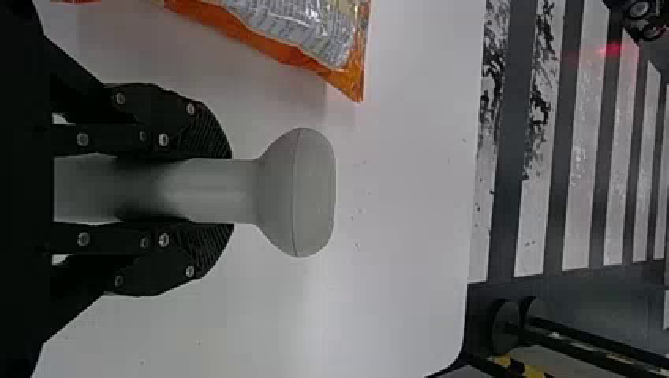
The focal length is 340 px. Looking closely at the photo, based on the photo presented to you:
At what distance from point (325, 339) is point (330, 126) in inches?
8.57

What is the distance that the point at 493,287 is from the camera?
6.513 feet

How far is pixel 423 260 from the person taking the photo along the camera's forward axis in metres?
0.437

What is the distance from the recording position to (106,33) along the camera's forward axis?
0.229 meters

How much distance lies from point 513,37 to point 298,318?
2240 mm

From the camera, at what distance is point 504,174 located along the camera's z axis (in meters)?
2.008

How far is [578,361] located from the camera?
6.483ft

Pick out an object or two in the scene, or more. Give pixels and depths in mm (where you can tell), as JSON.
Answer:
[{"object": "scanner", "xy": [295, 192]}, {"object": "snack bag", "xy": [316, 40], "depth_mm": 267}]

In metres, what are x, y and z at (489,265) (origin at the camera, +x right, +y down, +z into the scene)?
(0.857, 0.446, 1.951)

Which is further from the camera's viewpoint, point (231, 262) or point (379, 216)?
point (379, 216)

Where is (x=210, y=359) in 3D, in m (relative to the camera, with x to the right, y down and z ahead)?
(-0.107, 0.143, 0.282)

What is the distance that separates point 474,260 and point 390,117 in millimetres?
1675

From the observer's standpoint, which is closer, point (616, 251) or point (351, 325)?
point (351, 325)

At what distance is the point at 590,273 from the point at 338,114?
347.7cm

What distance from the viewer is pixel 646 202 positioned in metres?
3.922

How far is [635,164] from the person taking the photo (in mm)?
3603

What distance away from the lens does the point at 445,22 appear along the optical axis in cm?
44.7

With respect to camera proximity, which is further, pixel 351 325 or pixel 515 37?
pixel 515 37
